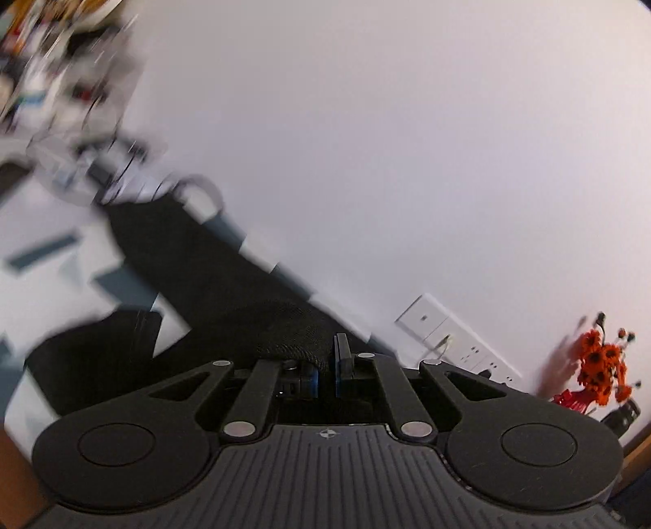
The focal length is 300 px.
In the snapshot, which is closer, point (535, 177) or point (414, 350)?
point (535, 177)

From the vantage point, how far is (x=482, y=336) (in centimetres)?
60.2

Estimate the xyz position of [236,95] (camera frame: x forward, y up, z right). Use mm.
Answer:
(569, 375, -204)

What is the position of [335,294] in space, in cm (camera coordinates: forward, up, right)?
(66.2, -6.6, 1.6)

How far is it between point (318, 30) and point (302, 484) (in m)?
0.69

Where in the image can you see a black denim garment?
(191, 260)

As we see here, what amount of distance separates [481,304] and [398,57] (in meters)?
0.54

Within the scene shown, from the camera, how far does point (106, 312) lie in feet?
0.99

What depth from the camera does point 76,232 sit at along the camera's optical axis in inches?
13.05

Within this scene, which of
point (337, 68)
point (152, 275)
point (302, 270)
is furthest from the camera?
point (302, 270)

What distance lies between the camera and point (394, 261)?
609 mm

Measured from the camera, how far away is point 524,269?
0.54m

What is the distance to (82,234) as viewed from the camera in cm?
34.0

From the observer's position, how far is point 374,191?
57.7 centimetres

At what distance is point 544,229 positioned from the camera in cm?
50.2

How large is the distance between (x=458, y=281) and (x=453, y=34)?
1.701 ft

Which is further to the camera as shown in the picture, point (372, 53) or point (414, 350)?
point (414, 350)

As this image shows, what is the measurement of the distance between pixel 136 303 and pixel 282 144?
421mm
